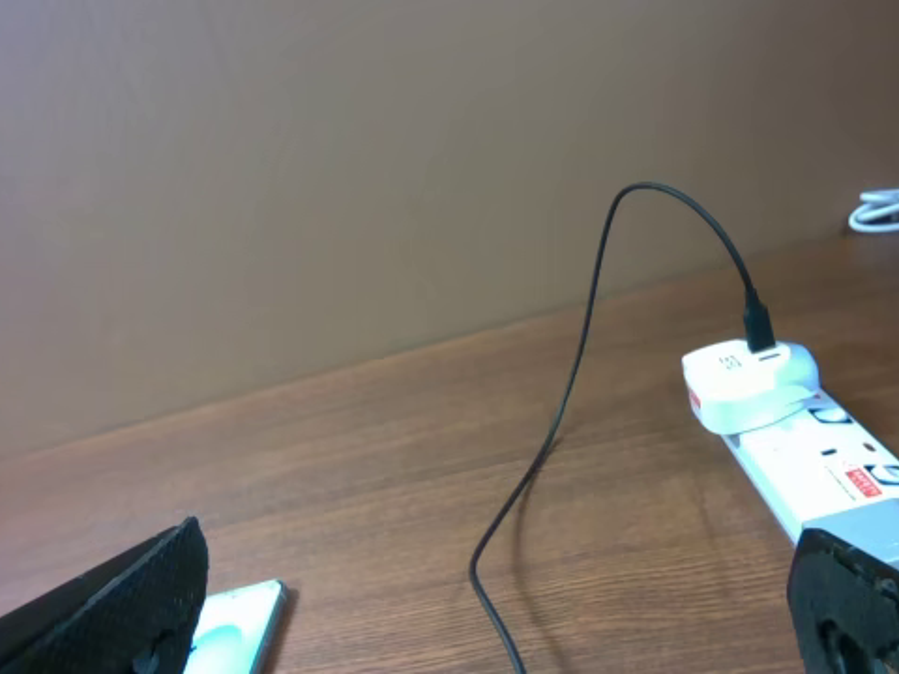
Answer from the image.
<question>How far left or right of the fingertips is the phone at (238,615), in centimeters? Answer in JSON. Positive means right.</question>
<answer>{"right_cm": -15.4}</answer>
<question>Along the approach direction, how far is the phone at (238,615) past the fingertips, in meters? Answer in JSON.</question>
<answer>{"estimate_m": 0.183}</answer>
